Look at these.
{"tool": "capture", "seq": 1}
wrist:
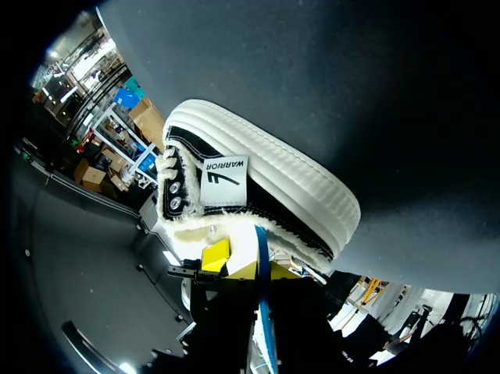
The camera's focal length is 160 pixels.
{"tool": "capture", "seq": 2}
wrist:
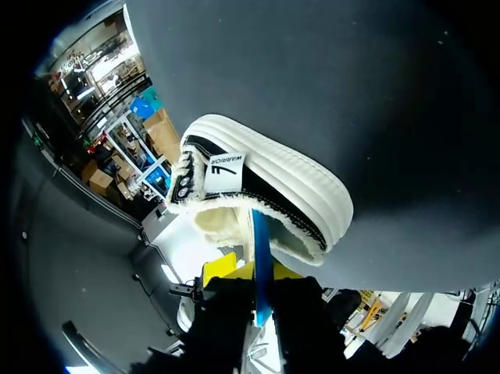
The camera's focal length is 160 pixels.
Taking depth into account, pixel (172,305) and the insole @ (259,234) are 388 centimeters apart.
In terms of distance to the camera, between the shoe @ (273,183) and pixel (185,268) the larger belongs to pixel (185,268).
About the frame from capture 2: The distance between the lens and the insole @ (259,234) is 10 centimeters.
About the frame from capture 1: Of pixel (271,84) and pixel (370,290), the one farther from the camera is pixel (370,290).
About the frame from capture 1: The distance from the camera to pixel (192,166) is 13 centimeters.
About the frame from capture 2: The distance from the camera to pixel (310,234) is 10 centimeters.
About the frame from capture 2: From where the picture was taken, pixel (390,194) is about 8 centimeters away.
